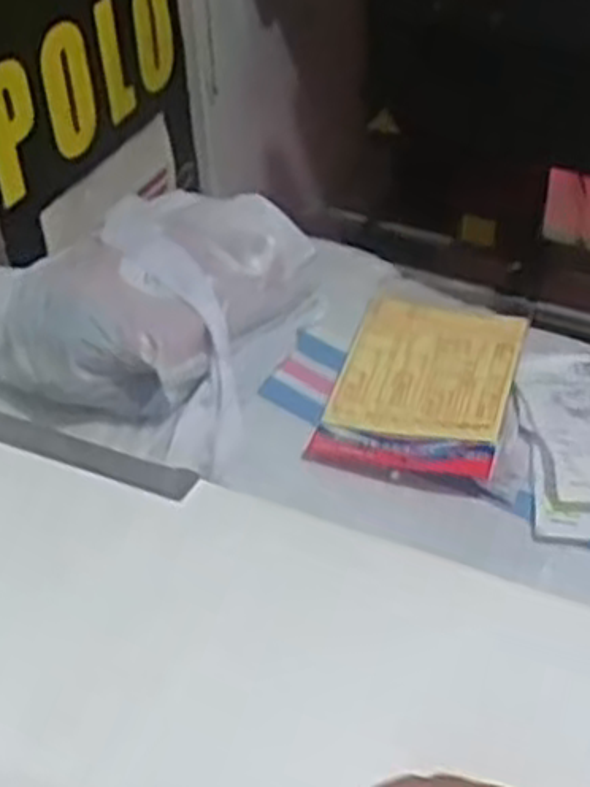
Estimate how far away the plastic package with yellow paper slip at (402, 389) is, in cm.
103.0
